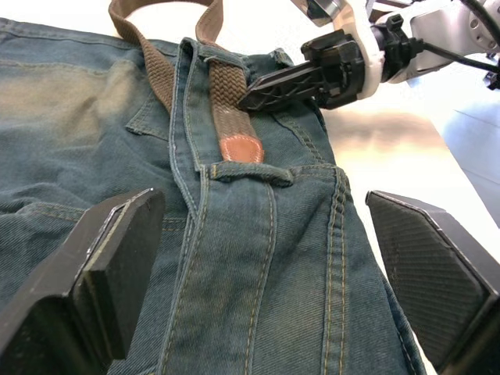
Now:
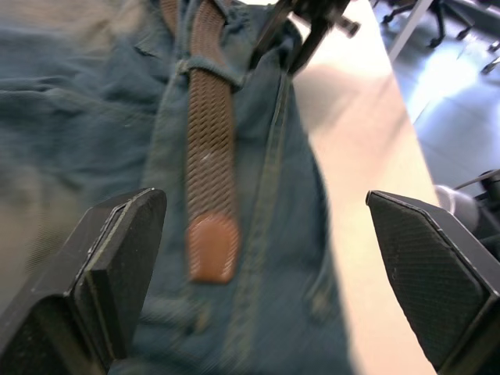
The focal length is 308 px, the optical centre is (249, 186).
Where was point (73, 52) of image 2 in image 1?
[55, 144]
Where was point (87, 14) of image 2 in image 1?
[70, 94]
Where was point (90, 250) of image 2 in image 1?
on the gripper
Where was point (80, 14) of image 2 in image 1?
[63, 95]
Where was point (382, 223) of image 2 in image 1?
on the gripper
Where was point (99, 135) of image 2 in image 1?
hidden
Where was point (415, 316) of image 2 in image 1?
on the gripper
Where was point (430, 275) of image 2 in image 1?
on the gripper
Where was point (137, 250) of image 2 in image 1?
on the gripper
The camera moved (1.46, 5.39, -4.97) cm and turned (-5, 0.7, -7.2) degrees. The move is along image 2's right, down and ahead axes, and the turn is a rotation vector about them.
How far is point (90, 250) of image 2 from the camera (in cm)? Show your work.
In image 1: it moves with the camera, so can't triangulate
Depth ≈ 6.1 cm
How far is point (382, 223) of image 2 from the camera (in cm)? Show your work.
In image 1: it moves with the camera, so can't triangulate
Depth ≈ 9.2 cm
